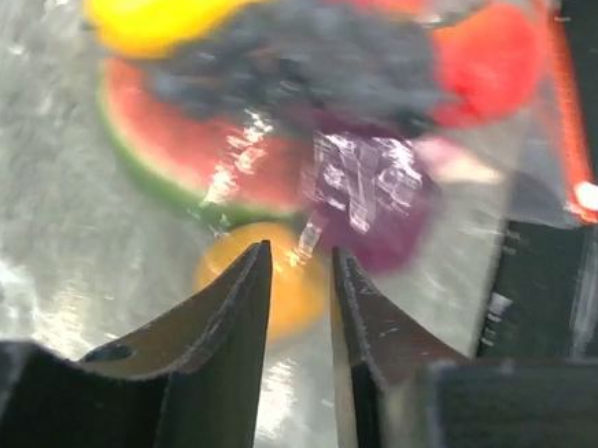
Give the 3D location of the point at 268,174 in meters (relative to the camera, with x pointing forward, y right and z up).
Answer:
(0.277, -0.016, 0.026)

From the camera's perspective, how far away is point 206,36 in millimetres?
261

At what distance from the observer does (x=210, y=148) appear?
27.3cm

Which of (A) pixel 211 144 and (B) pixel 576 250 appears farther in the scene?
(B) pixel 576 250

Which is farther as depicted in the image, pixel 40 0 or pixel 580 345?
pixel 580 345

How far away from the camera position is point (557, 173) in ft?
1.09

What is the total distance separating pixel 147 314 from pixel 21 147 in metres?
0.11

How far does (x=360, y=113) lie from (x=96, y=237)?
15.4cm

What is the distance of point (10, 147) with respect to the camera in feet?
0.94

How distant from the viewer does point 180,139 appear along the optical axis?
0.888ft

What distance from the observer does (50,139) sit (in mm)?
291

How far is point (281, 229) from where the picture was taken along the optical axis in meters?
0.27

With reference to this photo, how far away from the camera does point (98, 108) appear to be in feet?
0.98

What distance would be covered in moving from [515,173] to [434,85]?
118 millimetres

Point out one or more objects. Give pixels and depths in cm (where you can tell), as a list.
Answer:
- watermelon slice (180,143): 27.1 cm
- orange-red zip strip (560,67)

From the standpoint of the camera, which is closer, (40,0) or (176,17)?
(176,17)

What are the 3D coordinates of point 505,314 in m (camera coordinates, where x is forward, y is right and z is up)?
(0.341, 0.132, -0.058)

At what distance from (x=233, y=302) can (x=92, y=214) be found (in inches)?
8.42
